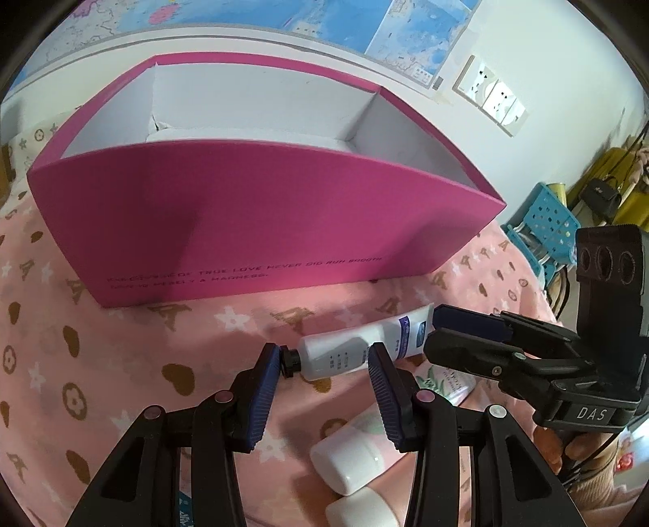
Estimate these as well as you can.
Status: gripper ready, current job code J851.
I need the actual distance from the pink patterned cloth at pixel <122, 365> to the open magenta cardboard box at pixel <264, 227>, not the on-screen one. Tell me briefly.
About 4.3 inches, straight-line.
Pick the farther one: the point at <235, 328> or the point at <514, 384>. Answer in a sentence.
That's the point at <235, 328>.
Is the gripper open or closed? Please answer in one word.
Open
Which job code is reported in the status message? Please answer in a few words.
Job code J851
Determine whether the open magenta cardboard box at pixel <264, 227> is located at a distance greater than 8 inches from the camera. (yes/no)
No
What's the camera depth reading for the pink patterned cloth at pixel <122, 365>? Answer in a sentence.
It's 3.9 inches away.
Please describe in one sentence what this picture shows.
A black two-jawed gripper reaches towards several tubes lying on a patterned cloth, with a large magenta box behind them and a map on the wall.
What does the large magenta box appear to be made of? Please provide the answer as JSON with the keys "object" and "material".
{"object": "magenta box", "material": "cardboard"}
